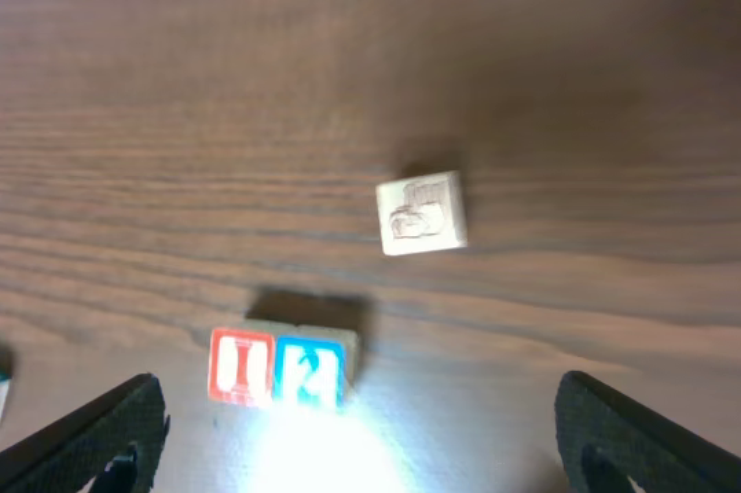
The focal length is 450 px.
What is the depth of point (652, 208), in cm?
18.7
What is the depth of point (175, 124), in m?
0.24
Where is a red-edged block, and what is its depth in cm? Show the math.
Pixel: (242, 349)
Opposite edges: (238, 404), (245, 331)
Size in the image = √((245 - 238)² + (404 - 331)²) = 73 px
Real size ≈ 3.3 cm
Distance = focal length · real size / size in the image = 450 · 3.3 / 73 = 20.3 cm
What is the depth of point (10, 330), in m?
0.26
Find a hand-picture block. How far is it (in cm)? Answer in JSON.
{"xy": [300, 375], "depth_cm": 18.7}
